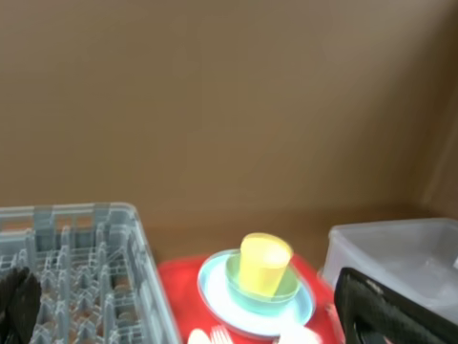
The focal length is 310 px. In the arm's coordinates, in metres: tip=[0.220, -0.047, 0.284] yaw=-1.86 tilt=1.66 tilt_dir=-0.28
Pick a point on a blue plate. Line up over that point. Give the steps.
Blue plate: pixel (260, 325)
Where the gripper would land: below the picture
Gap right in the picture ~ 0.137 m
Gap up in the picture ~ 0.261 m
Picture right, in the arm's axes = (cos(yaw), sin(yaw)) = (cos(-1.86), sin(-1.86)) = (-0.285, -0.958)
Picture up, in the arm's axes = (-sin(yaw), cos(yaw)) = (0.958, -0.285)
Move = gap right * picture right + gap up * picture up = 0.137 * (-0.285, -0.958) + 0.261 * (0.958, -0.285) = (0.211, -0.206) m
Goal = tip + move = (0.220, -0.047) + (0.211, -0.206) = (0.431, -0.253) m
Distance to move = sqrt(0.211**2 + (-0.206)**2) = 0.295 m
Lined up before the move (within 0.02 m)? 0.295 >= 0.02, so no
